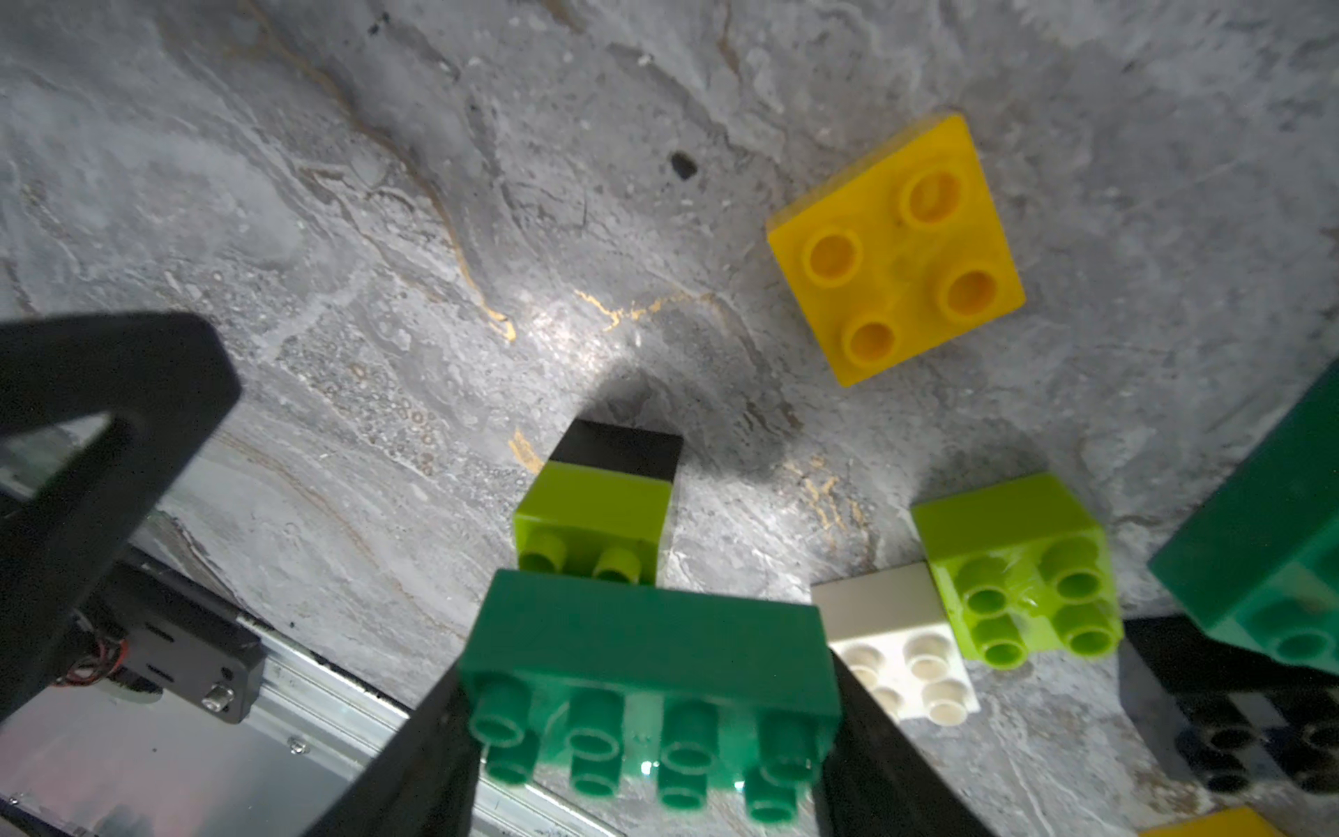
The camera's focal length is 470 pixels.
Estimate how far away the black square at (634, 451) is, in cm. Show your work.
Real span ≈ 3.0 cm
Opposite edges: (561, 439), (679, 459)
Apparent span = sqrt((679 - 561)^2 + (459 - 439)^2) = 120 px
Distance from the camera = focal length * real span / apparent span = 470 * 3.0 / 120 = 11.8 cm
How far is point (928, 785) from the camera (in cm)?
6.1
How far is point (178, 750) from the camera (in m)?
0.292
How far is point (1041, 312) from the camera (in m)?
0.095
